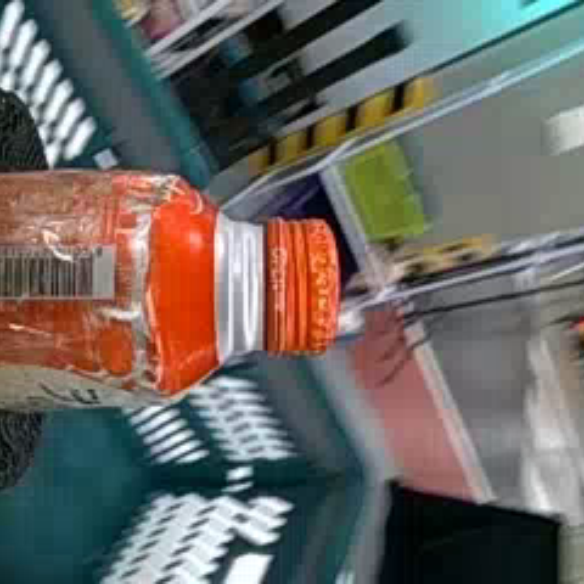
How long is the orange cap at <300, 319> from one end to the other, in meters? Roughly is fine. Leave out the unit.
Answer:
0.04
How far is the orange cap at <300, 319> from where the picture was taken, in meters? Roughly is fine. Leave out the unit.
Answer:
0.14
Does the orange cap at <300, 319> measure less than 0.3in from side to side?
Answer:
no
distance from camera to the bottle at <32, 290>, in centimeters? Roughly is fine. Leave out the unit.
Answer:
13
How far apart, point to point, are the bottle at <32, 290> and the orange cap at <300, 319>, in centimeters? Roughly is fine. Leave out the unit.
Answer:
7
